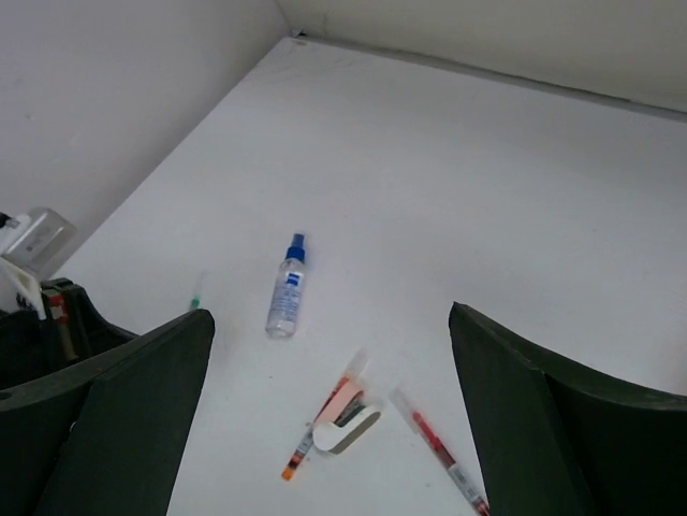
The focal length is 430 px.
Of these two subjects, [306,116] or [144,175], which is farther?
[144,175]

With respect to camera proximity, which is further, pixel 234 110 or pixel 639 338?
pixel 234 110

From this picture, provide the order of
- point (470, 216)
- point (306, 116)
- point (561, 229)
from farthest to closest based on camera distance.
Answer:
point (306, 116) → point (470, 216) → point (561, 229)

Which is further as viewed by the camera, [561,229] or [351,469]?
[561,229]

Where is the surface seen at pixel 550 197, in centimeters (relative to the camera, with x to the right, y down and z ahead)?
(22.1, -6.9, 45.6)

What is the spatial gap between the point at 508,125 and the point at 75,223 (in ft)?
2.282

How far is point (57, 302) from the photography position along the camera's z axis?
0.946 feet

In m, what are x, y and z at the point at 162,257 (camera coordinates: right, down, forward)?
(-0.267, -0.005, 0.616)

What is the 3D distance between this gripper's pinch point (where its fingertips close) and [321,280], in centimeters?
35.5

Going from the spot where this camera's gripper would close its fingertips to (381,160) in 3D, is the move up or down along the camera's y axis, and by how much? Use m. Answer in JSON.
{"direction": "up", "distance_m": 0.152}

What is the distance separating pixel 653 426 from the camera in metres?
0.051

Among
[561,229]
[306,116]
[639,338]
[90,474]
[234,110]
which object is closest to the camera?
[90,474]

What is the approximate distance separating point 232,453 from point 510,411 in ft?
1.339

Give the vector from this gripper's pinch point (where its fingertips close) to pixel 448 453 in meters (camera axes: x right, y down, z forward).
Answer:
(0.094, 0.147, 0.216)

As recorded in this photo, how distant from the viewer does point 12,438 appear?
6.0 cm

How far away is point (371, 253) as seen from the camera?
49.8 cm

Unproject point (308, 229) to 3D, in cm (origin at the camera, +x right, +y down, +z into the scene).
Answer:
(-4.8, -4.0, 54.9)

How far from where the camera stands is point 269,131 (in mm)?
676

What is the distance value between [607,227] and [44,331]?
492 mm

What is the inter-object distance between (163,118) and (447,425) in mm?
683

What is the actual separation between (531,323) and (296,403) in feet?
0.809

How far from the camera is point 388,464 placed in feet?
1.248

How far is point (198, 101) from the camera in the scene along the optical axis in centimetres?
77.9

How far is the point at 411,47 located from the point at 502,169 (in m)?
0.295

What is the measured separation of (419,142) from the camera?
1.832 feet

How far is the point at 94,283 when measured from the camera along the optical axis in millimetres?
640

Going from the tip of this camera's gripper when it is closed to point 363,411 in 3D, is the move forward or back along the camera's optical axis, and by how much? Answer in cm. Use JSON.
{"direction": "forward", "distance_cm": 23.9}
